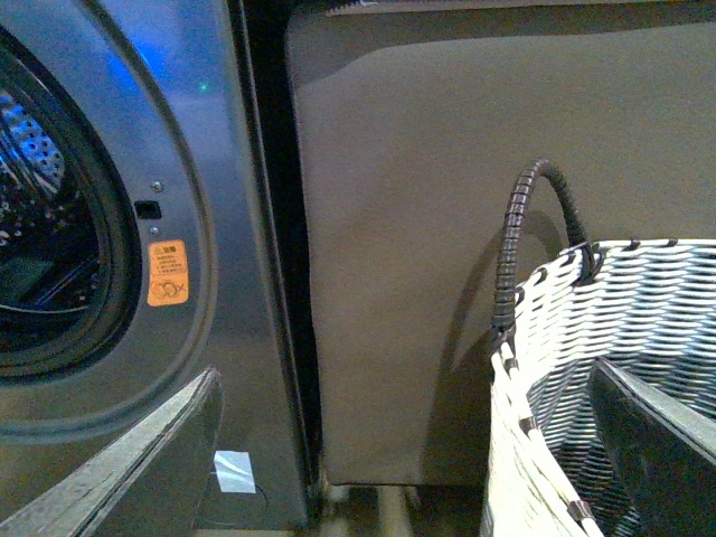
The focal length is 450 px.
The woven basket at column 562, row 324 lies ahead of the gripper tips, along the gripper axis, by 22.9 centimeters.
Considering the machine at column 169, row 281 and the dark looped handle, the one nearest the gripper tips turns out to be the dark looped handle.
The TCP must translate sideways to align with the woven basket, by 16.4 centimeters to the right.
